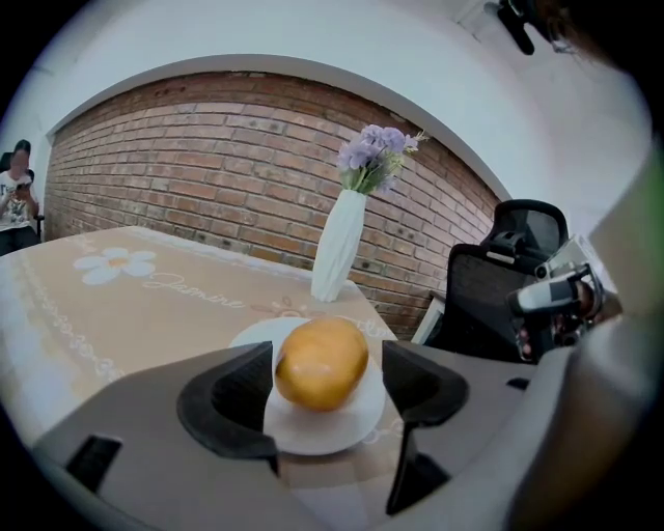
Please tell me the depth of the point at (363,320) as seen from the camera. Reply in plain English. Answer: It's about 27.3 cm away.
Locate the food with one point. Answer n/a if you can't see it. Answer: (322,361)
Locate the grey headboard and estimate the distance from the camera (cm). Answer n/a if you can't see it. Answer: n/a
